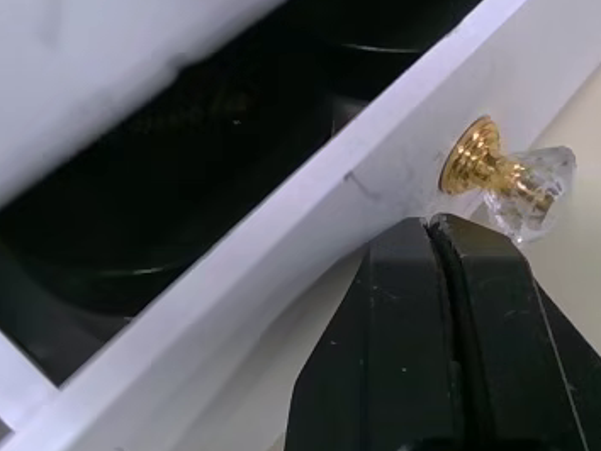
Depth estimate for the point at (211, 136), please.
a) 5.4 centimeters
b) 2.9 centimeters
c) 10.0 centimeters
c
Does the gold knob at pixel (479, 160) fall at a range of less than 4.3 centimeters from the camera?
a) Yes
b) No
b
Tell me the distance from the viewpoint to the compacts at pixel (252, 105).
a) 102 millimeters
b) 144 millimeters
a
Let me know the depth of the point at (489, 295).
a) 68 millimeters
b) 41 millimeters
a
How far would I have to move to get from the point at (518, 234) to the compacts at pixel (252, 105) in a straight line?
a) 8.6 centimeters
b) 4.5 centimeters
b
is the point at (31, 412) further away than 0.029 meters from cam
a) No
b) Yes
b
